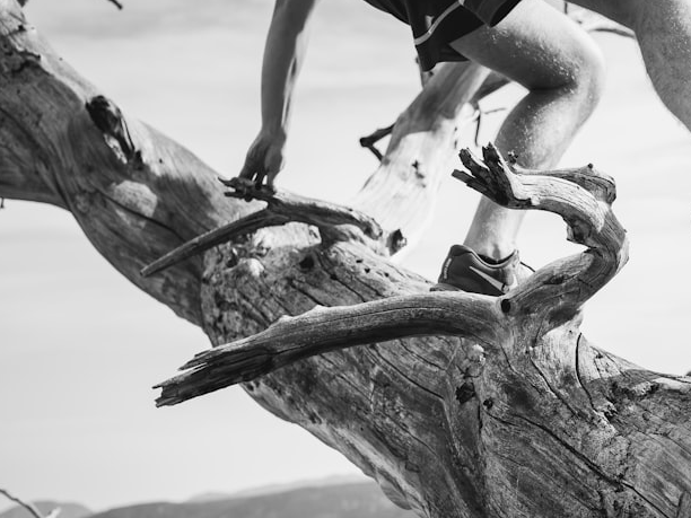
### How far back from the lens is the tree limb near (331, 336)? Reply in plain English.
The distance from the camera to the tree limb near (331, 336) is 5.3 ft.

